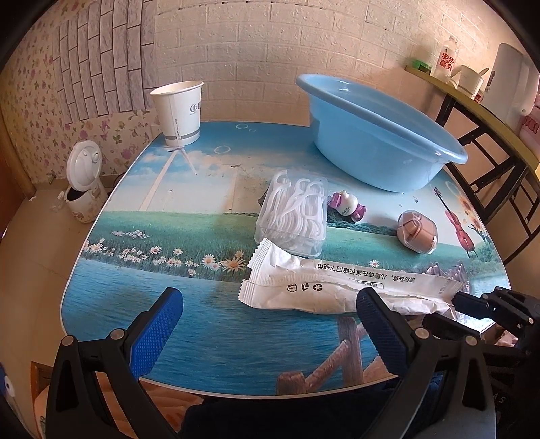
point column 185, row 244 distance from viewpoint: 0.16 m
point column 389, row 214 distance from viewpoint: 0.21 m
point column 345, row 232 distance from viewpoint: 0.18 m
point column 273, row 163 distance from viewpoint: 0.24 m
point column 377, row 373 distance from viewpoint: 0.10 m
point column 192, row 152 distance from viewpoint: 0.25 m
